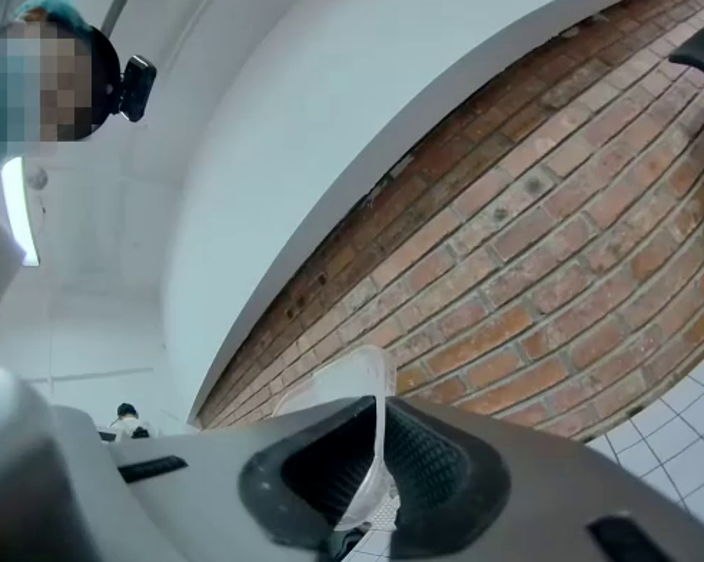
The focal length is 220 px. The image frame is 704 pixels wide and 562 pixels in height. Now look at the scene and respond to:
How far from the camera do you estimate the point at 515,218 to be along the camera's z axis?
1.080 ft

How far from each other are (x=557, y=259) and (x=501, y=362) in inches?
8.49

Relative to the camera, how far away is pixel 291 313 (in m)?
0.733

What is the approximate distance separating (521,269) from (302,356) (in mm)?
657

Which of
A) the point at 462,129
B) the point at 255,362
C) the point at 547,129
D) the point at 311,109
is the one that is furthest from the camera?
the point at 255,362

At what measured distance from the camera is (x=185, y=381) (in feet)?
4.754

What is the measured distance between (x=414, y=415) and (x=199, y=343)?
134.7 centimetres

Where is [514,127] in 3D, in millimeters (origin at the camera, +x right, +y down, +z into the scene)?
(320, -323, 321)

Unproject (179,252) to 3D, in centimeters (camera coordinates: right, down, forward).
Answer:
(-132.9, -23.3, 146.4)

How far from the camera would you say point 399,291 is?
47.8 centimetres

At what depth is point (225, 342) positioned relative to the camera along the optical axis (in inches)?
31.75

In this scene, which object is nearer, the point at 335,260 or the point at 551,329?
the point at 551,329

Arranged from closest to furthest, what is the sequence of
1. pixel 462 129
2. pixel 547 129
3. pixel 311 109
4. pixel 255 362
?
pixel 547 129
pixel 462 129
pixel 311 109
pixel 255 362

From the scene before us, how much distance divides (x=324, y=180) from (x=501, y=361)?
508mm

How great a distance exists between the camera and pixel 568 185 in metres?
0.263

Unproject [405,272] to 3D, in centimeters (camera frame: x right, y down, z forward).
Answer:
(11.9, -2.0, 47.2)

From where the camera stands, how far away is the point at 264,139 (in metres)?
0.655

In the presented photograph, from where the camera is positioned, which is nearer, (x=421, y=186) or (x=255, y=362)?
(x=421, y=186)

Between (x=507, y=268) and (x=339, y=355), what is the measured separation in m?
0.468

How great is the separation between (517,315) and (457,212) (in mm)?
234

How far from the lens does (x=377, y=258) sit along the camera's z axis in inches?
20.50

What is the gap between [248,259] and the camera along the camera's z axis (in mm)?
645

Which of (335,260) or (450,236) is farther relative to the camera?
(335,260)
